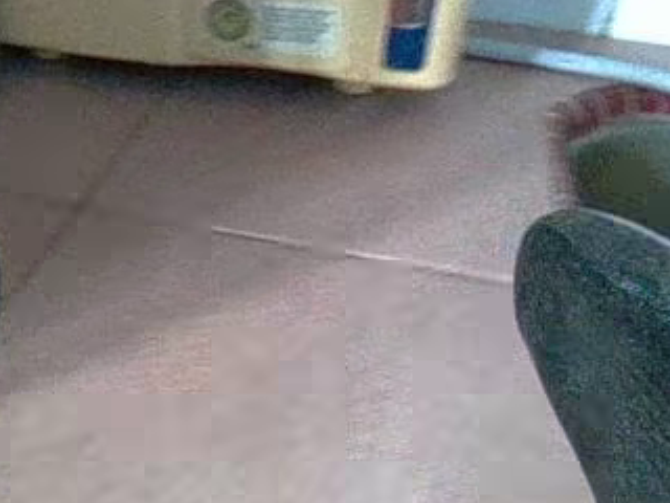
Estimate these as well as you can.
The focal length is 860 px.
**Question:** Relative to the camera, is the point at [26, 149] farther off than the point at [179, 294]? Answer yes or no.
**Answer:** yes

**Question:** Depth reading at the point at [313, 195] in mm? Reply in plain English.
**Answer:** That's 330 millimeters.

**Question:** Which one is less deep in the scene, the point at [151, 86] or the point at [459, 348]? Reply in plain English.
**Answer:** Looks like the point at [459, 348].

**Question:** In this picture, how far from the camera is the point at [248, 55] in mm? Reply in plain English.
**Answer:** Somewhere near 364 millimeters.

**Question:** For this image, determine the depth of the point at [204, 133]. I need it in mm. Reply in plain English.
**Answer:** Roughly 361 millimeters.

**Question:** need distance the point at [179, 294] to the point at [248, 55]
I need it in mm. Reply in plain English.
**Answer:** My estimate is 137 millimeters.

